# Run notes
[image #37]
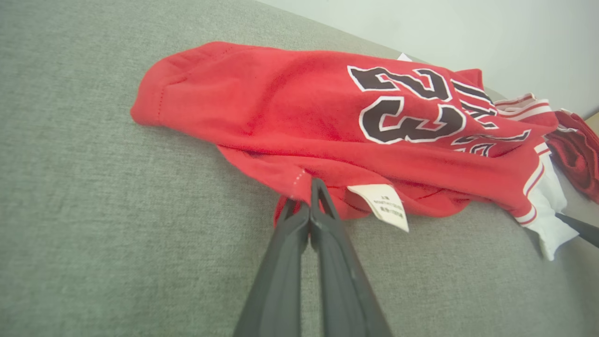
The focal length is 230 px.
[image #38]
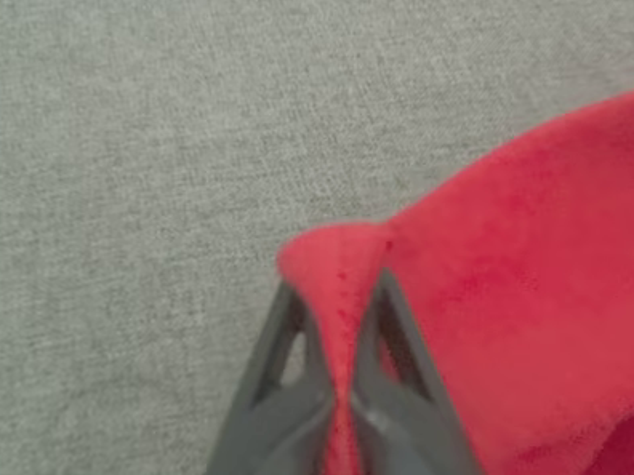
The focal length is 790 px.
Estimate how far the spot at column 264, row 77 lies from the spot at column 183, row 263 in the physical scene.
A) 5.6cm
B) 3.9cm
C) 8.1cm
A
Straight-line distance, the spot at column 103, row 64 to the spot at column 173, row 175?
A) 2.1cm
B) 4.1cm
B
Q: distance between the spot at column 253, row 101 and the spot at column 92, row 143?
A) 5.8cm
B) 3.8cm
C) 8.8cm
B
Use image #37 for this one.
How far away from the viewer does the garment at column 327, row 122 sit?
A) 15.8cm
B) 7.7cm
A
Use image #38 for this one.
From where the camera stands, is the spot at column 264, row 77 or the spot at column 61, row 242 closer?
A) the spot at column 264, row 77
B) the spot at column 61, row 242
B
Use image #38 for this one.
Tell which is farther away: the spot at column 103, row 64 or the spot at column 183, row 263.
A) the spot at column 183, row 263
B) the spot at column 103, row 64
B
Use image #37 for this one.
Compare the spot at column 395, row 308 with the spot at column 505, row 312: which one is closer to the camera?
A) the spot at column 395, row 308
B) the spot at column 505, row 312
A
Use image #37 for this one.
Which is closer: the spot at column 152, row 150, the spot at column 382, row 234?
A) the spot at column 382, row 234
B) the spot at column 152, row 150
B
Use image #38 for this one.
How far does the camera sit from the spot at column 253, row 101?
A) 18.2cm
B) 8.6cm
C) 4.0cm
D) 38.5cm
A
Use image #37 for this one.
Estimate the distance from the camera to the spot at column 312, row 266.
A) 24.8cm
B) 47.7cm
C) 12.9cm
C
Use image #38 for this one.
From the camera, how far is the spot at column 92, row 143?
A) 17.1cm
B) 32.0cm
A
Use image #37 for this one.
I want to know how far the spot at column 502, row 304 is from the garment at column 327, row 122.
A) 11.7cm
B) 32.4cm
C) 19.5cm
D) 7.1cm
C
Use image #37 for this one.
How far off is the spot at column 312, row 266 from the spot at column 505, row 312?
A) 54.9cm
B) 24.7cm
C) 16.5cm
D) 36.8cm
C
